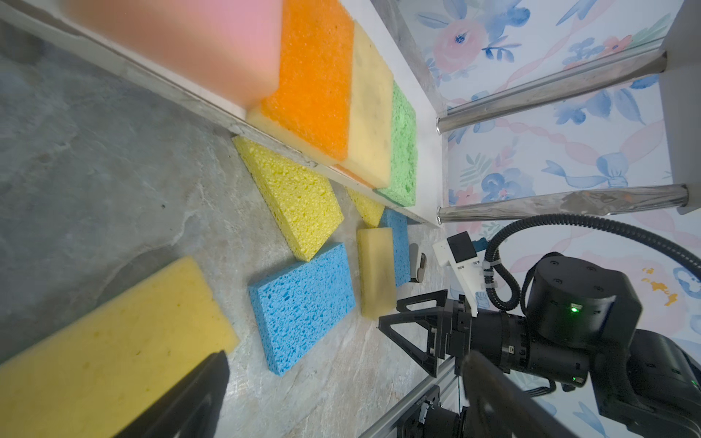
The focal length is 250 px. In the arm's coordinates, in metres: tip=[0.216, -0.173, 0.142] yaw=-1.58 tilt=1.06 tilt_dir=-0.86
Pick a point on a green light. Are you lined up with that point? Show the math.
Green light: pixel (575, 309)
Going straight down, the gripper lands at: (211, 321)
Offset right in the image ≈ 0.209 m
Offset up in the image ≈ -0.003 m
Image right, in the arm's axes = (cos(yaw), sin(yaw)) = (cos(-1.58), sin(-1.58)) = (-0.009, -1.000)
Image up, in the arm's axes = (-sin(yaw), cos(yaw)) = (1.000, -0.009)
Move = offset right × image right + offset up × image up = 0.209 × (-0.009, -1.000) + (-0.003) × (1.000, -0.009) = (-0.005, -0.209) m
Goal = tip + move = (0.216, -0.173) + (-0.005, -0.209) = (0.211, -0.382) m
Distance to move = √((-0.005)² + (-0.209)²) = 0.209 m
Lined up (within 0.02 m)? 0.209 ≥ 0.02, so no
